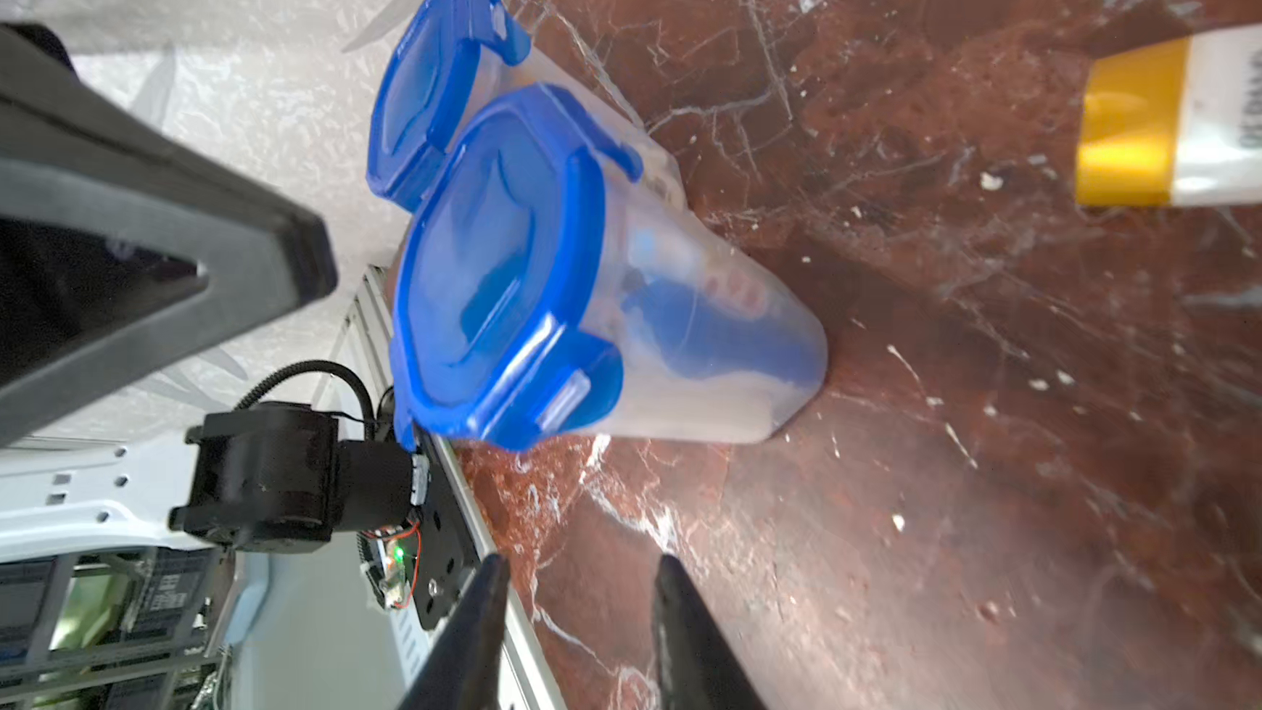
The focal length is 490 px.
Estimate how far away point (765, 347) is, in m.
0.164
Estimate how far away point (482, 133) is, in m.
0.133
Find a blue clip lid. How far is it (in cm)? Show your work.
Pixel: (501, 374)
Edges: (506, 448), (507, 94)
Size in the image = sqrt((507 - 506)^2 + (448 - 94)^2) = 354 px
Real size: about 8.1 cm
Distance from the camera = focal length * real size / size in the image = 490 * 8.1 / 354 = 11.2 cm
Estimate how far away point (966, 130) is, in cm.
18.0
